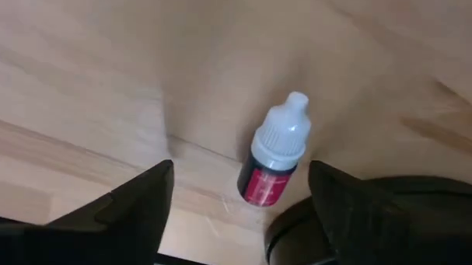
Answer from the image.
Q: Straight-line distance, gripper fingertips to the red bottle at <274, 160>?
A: Roughly 0.031 metres.
